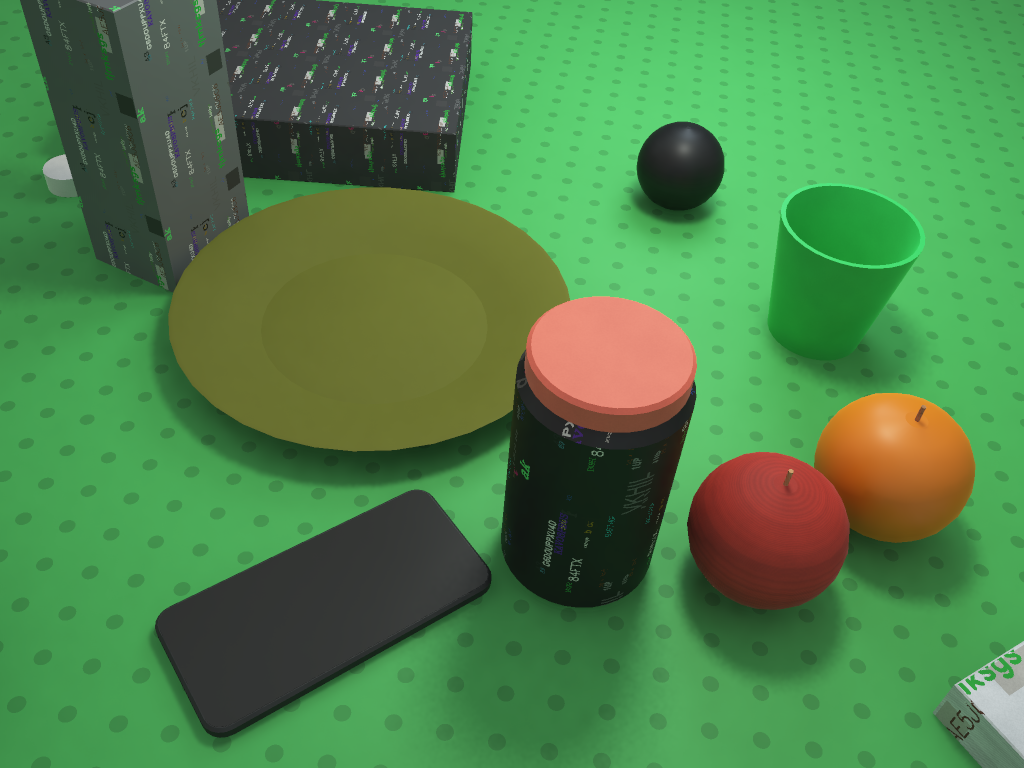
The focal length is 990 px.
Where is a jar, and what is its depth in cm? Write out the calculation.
Position in the image: (594, 447)
Endpoints: (511, 428), (674, 474)
Span in pixels = √((674 − 511)² + (474 − 428)²) = 169 px
Physical span ≈ 7.8 cm
Distance from the camera = focal length × physical span ÷ span in pixels = 990 × 7.8 ÷ 169 = 45.7 cm
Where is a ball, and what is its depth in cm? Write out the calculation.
Position in the image: (680, 166)
Endpoints: (681, 121), (681, 210)
Span in pixels = 210 − 121 = 89 px
Physical span ≈ 6.5 cm
Distance from the camera = focal length × physical span ÷ span in pixels = 990 × 6.5 ÷ 89 = 72.3 cm
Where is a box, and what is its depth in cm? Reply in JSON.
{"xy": [348, 91], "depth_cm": 76.9}
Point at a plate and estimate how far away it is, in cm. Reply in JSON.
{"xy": [363, 318], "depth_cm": 65.8}
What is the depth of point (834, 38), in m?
1.01
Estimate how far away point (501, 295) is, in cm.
67.7
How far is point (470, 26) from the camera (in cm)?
86.1
